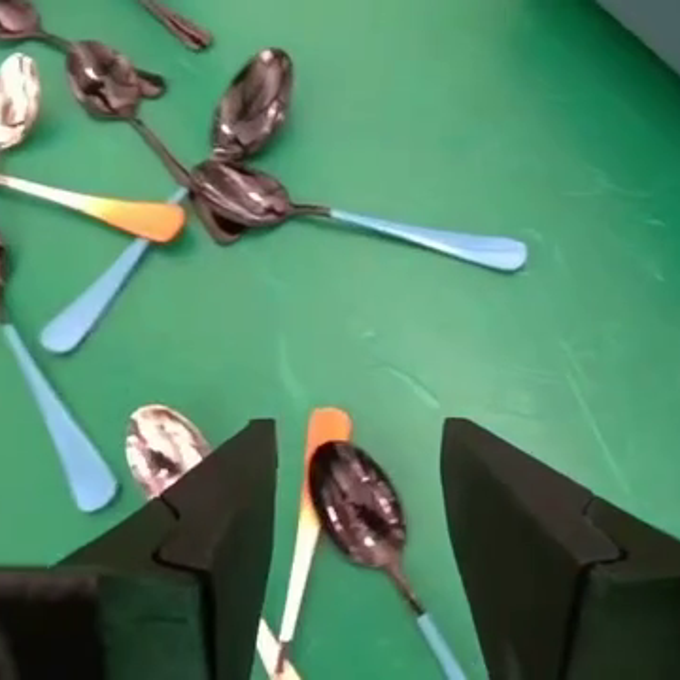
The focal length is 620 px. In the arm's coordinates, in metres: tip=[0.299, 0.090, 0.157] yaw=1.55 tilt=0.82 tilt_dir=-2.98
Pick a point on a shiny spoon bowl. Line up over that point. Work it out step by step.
Shiny spoon bowl: at (361, 507)
Spot straight below the gripper: (398, 552)
Gap right in the image ~ -0.012 m
Gap up in the image ~ 0.017 m
Image right, in the arm's axes = (cos(yaw), sin(yaw)) = (cos(1.55), sin(1.55)) = (0.021, 1.000)
Image up, in the arm's axes = (-sin(yaw), cos(yaw)) = (-1.000, 0.021)
Move = gap right * image right + gap up * image up = -0.012 * (0.021, 1.000) + 0.017 * (-1.000, 0.021) = (-0.017, -0.012) m
Goal = tip + move = (0.299, 0.090) + (-0.017, -0.012) = (0.282, 0.078) m
Distance to move = sqrt((-0.017)**2 + (-0.012)**2) = 0.021 m
Lined up to begin with (within 0.02 m)? 0.021 >= 0.02, so no
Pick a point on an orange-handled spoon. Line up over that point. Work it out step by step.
Orange-handled spoon: at (329, 425)
Spot straight below the gripper: (398, 552)
Gap right in the image ~ -0.026 m
Gap up in the image ~ 0.054 m
Image right, in the arm's axes = (cos(yaw), sin(yaw)) = (cos(1.55), sin(1.55)) = (0.021, 1.000)
Image up, in the arm's axes = (-sin(yaw), cos(yaw)) = (-1.000, 0.021)
Move = gap right * image right + gap up * image up = -0.026 * (0.021, 1.000) + 0.054 * (-1.000, 0.021) = (-0.055, -0.025) m
Goal = tip + move = (0.299, 0.090) + (-0.055, -0.025) = (0.244, 0.065) m
Distance to move = sqrt((-0.055)**2 + (-0.025)**2) = 0.060 m
Lined up to begin with (within 0.02 m)? 0.060 >= 0.02, so no
